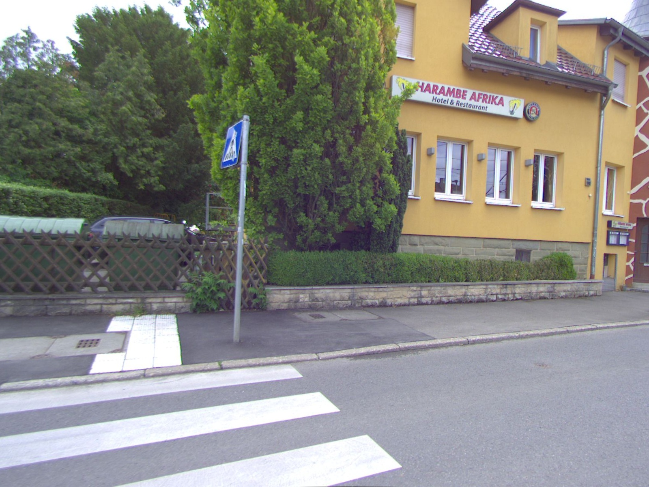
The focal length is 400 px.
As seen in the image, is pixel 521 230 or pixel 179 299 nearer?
pixel 179 299

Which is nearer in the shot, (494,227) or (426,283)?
(426,283)

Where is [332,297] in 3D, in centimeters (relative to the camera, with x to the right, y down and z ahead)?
(18, 104, 801)

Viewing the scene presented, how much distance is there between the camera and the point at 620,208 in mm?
12869

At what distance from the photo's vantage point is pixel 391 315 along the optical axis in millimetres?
7247

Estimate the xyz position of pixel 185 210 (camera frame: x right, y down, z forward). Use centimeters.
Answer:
(-748, -171, 2230)

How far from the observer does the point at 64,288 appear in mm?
6452

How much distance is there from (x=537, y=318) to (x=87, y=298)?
8000 millimetres

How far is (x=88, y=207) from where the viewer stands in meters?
17.1

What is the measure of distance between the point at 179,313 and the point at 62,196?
12.0 metres

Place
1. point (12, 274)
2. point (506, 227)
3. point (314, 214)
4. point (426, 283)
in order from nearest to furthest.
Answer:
point (12, 274), point (314, 214), point (426, 283), point (506, 227)

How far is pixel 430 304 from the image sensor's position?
8.55m

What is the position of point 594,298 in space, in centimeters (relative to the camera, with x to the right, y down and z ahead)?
(736, 143, 1037)

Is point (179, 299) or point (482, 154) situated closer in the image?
point (179, 299)

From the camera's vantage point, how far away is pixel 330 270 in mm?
8052

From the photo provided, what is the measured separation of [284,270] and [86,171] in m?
13.7

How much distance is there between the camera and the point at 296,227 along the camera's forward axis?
8413mm

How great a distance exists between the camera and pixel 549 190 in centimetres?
1175

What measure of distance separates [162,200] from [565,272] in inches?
780

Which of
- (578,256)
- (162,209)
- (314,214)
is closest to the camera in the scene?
(314,214)

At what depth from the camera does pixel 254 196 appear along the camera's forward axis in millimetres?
8357

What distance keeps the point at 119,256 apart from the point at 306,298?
10.6 ft

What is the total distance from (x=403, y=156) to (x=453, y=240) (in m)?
3.10
